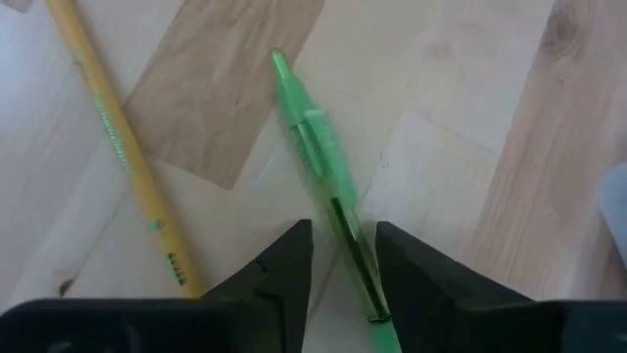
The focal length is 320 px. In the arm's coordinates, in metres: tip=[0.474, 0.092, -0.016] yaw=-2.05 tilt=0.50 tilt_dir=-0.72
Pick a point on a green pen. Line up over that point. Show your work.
Green pen: pixel (318, 156)
Where the gripper would land: (344, 232)
Gap right in the image ≈ -0.011 m
Gap up in the image ≈ 0.025 m
Image right, in the arm's axes = (cos(yaw), sin(yaw)) = (cos(-2.05), sin(-2.05)) = (-0.461, -0.887)
Image up, in the arm's axes = (-sin(yaw), cos(yaw)) = (0.887, -0.461)
Move = gap right · image right + gap up · image up = -0.011 · (-0.461, -0.887) + 0.025 · (0.887, -0.461) = (0.027, -0.002) m
Target = tip + move = (0.474, 0.092) + (0.027, -0.002) = (0.501, 0.090) m
Distance to move = √(0.027² + (-0.002)²) = 0.027 m
Already lined up (within 0.02 m)? 0.027 ≥ 0.02, so no
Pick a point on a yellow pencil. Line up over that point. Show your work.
Yellow pencil: pixel (117, 147)
Where the gripper would land: (344, 232)
Gap right in the image ≈ -0.072 m
Gap up in the image ≈ 0.026 m
Image right, in the arm's axes = (cos(yaw), sin(yaw)) = (cos(-2.05), sin(-2.05)) = (-0.461, -0.887)
Image up, in the arm's axes = (-sin(yaw), cos(yaw)) = (0.887, -0.461)
Move = gap right · image right + gap up · image up = -0.072 · (-0.461, -0.887) + 0.026 · (0.887, -0.461) = (0.056, 0.052) m
Target = tip + move = (0.474, 0.092) + (0.056, 0.052) = (0.530, 0.144) m
Distance to move = √(0.056² + 0.052²) = 0.076 m
Already lined up (within 0.02 m)? 0.076 ≥ 0.02, so no
